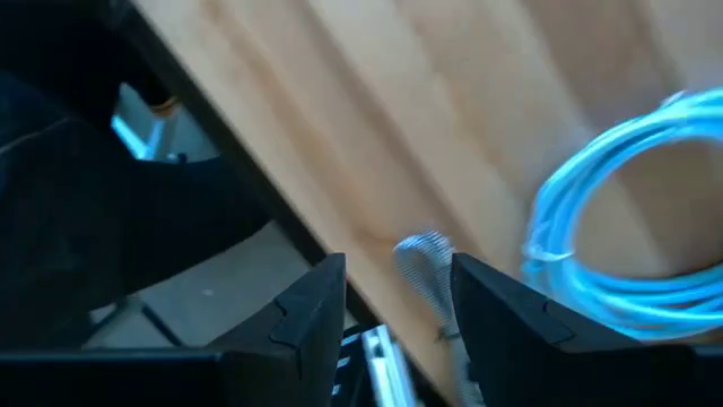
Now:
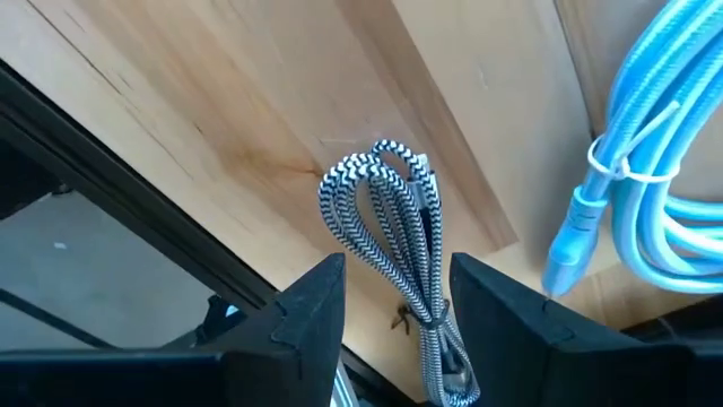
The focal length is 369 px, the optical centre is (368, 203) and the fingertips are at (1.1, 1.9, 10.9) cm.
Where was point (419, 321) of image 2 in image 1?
[448, 335]
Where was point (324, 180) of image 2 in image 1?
[398, 245]
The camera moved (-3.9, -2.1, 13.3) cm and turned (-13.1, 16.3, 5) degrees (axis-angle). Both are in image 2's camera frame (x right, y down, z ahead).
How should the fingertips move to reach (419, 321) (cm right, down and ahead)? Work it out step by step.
Match in image 1: (448, 335)
Lens distortion: small
With the camera's turn undone = (448, 335) rotated by (13.1, -16.3, -5) degrees = (347, 241)
Parallax in y = 241 - 321 = -80 px
Pixels from centre = 241 - 203 = 38 px
Depth = (focal length * move down - pixels from centre * move ahead) / parallax = (369 * (-2.1) - 38 * 13.3) / (-80) = (-774.9 - 505.4) / (-80) = -1280.3 / (-80) = 16.0 cm
Right of the camera = (x - centre x) * depth / focal length = (419 - 368) * 16.0 / 369 = 2.2 cm
Down from the camera = (y - centre y) * depth / focal length = (321 - 203) * 16.0 / 369 = 5.1 cm
From the fingertips = (right, down, depth) - fingertips = (2.2, 5.1, 16.0) - (1.1, 1.9, 10.9) = (1.1, 3.2, 5.1) cm
Between the fingers? no
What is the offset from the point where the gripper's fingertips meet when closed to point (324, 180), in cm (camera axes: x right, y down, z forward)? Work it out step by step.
Match in image 1: (398, 245)
Lens distortion: small
With the camera's turn undone = (398, 245) rotated by (13.1, -16.3, -5) degrees = (291, 162)
Parallax in x = 291 - 324 = -33 px
Pixels from centre = 291 - 368 = -77 px
Depth = (focal length * move right - pixels from centre * move ahead) / parallax = (369 * (-3.9) - (-77) * 13.3) / (-33) = (-1439.1 - (-1024.1)) / (-33) = -415 / (-33) = 12.6 cm
Right of the camera = (x - centre x) * depth / focal length = (324 - 368) * 12.6 / 369 = -1.5 cm
Down from the camera = (y - centre y) * depth / focal length = (180 - 203) * 12.6 / 369 = -0.8 cm
From the fingertips = (right, down, depth) - fingertips = (-1.5, -0.8, 12.6) - (1.1, 1.9, 10.9) = (-2.6, -2.7, 1.7) cm
Between the fingers? no
